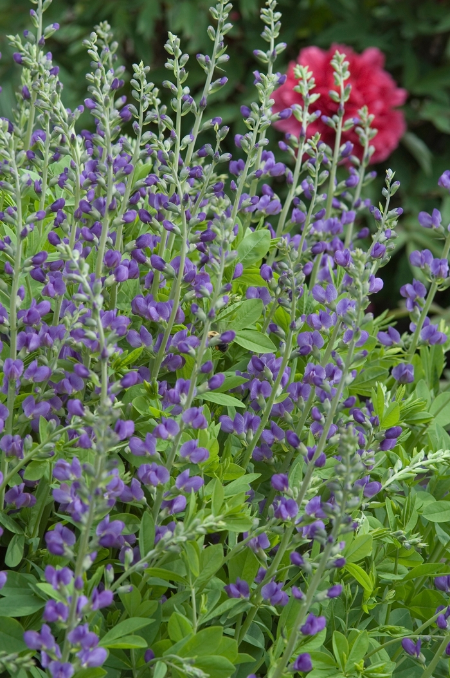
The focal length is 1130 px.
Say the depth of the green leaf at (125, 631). The camera is 896 millimeters from the green leaf at (125, 631).
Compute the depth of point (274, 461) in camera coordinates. Somewhere near 1024 millimeters.
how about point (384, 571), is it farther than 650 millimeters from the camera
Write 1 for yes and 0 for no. 1
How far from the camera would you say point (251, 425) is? It's roughly 996 millimeters from the lens.
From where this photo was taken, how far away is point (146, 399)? Roughly 980 millimeters from the viewpoint.
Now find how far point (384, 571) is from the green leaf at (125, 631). Straight line: 249 millimeters.
